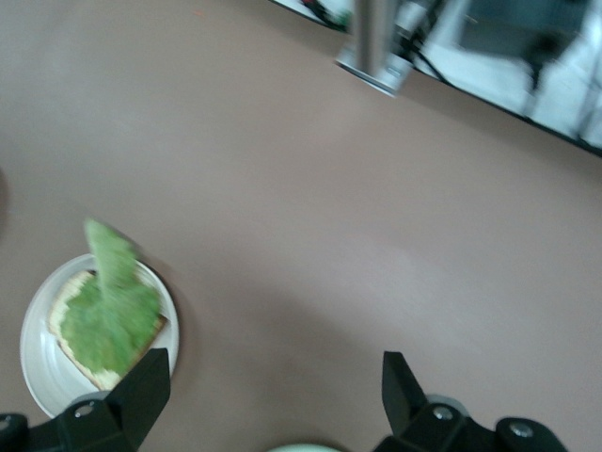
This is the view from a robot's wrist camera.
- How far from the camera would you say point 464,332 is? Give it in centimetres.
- 38.1 centimetres or so.
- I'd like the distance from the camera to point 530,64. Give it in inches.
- Estimated at 16.7 inches.
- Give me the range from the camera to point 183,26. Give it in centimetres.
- It's 51.4 centimetres away.
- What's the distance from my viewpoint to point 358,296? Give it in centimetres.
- Approximately 40.5 centimetres.
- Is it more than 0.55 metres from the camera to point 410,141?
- no
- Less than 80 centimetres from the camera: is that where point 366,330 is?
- yes
